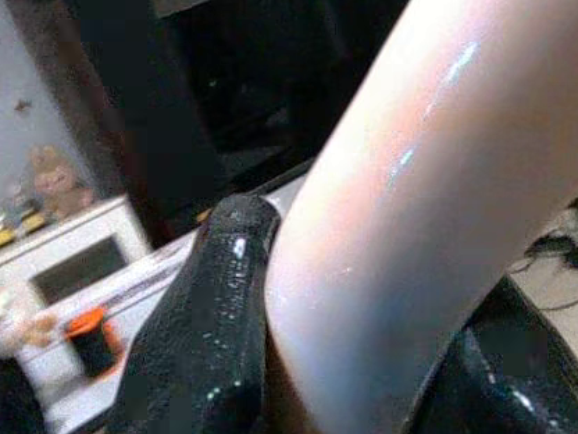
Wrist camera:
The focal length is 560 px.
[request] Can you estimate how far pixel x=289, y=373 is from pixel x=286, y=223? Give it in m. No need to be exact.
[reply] They're about 0.02 meters apart.
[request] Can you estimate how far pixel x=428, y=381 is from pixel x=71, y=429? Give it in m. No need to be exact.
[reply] They're about 0.79 meters apart.
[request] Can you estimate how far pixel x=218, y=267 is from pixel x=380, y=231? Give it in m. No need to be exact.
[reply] They're about 0.02 meters apart.
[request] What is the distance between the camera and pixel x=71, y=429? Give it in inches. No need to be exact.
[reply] About 30 inches.
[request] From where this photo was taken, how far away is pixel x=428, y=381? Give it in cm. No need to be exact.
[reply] 6 centimeters or so.
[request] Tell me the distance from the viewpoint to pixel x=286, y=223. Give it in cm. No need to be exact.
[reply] Somewhere near 7 centimeters.
